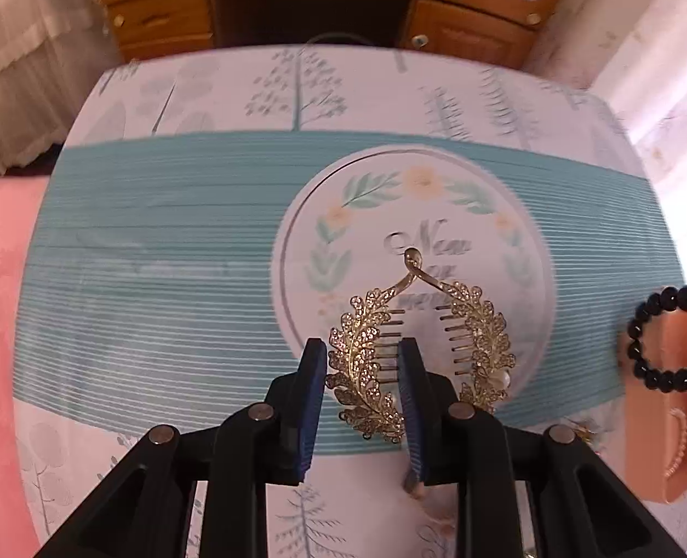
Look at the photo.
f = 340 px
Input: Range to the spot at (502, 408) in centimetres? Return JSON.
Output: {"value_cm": 19.0}
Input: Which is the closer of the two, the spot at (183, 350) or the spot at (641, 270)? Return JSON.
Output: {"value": "spot at (183, 350)"}
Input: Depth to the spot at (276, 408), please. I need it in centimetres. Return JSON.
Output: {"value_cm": 8.7}
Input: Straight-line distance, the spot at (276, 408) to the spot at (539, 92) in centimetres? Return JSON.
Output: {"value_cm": 41.1}
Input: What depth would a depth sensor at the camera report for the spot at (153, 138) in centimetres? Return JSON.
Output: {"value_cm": 23.7}
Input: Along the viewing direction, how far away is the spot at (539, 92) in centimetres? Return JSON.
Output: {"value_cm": 29.9}
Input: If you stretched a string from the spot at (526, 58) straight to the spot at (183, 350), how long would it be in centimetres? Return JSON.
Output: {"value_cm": 99.0}
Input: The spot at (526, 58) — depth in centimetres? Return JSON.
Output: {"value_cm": 66.4}
